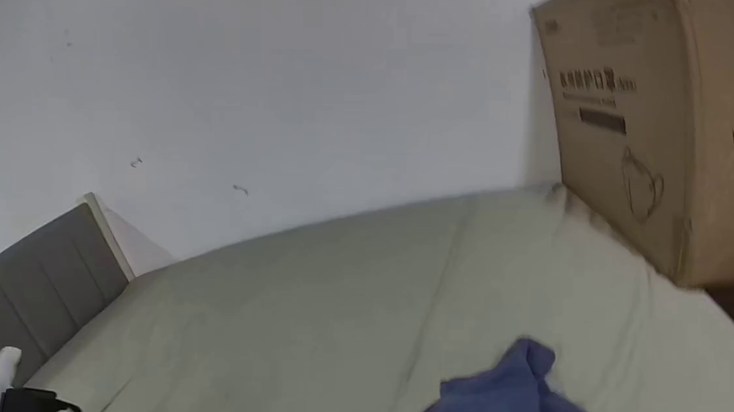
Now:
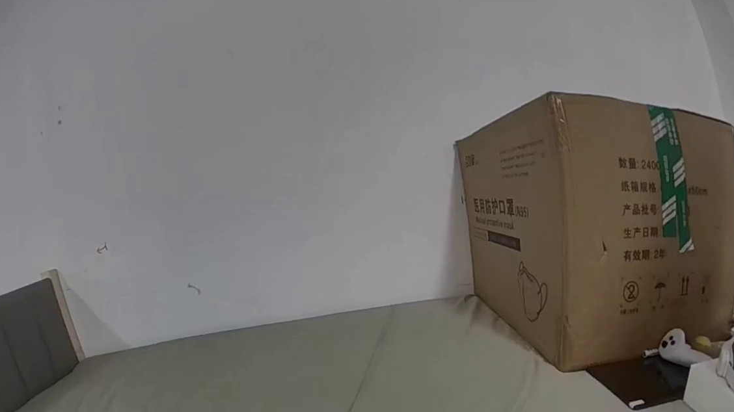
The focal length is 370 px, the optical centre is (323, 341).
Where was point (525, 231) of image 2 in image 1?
[632, 109]
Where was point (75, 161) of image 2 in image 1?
[91, 78]
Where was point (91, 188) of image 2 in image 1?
[113, 101]
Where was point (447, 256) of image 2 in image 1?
[530, 138]
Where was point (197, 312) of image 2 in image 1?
[247, 214]
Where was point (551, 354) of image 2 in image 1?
[666, 265]
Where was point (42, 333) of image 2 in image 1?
[84, 260]
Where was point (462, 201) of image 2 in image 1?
[545, 75]
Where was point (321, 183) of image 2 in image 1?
[374, 57]
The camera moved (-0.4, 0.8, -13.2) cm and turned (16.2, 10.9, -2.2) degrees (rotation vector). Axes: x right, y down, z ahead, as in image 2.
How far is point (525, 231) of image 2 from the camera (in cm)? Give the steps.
Same point in image 1: (632, 109)
Lens distortion: too large to triangulate
Estimated depth ≈ 67.4 cm
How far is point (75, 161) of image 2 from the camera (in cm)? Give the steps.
Same point in image 1: (91, 78)
Lens distortion: too large to triangulate
Estimated depth ≈ 106.6 cm
